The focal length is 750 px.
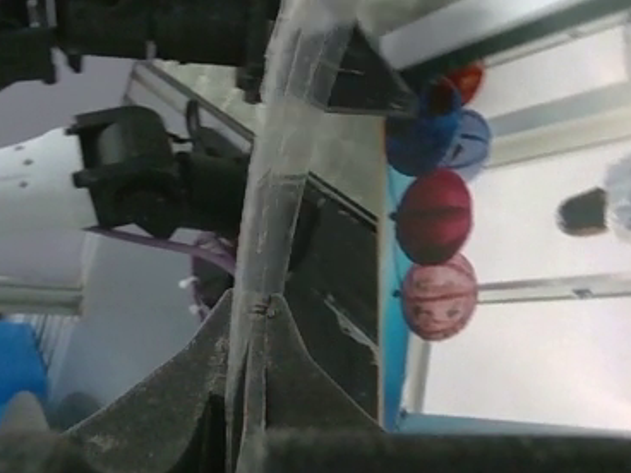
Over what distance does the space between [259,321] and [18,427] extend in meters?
0.797

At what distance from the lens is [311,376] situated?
0.096m

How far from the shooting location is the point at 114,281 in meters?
0.831

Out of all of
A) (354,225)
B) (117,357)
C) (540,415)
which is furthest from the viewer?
(117,357)

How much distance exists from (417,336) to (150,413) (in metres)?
0.391

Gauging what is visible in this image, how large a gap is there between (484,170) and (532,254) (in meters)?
0.060

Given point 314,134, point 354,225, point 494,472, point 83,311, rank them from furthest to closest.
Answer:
point 83,311, point 314,134, point 354,225, point 494,472

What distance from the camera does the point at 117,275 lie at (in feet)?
2.699

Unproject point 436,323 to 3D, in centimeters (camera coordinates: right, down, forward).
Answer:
(7.2, 5.2, 45.4)

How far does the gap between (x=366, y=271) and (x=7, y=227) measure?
0.842 feet

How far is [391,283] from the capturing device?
19.16 inches

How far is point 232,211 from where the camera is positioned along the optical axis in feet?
1.955

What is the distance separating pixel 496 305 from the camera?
0.421 m

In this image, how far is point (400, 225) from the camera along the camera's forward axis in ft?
1.589

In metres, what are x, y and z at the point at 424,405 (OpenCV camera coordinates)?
(0.064, 0.100, 0.452)

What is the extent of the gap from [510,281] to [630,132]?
10.1cm

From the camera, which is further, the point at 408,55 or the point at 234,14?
the point at 408,55

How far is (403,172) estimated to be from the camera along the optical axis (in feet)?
1.601

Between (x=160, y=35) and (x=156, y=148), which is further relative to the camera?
(x=156, y=148)

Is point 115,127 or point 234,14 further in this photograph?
point 115,127

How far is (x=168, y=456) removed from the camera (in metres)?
0.064

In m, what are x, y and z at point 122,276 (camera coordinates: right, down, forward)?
(-0.213, 0.044, 0.811)

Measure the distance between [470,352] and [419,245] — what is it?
7.5cm
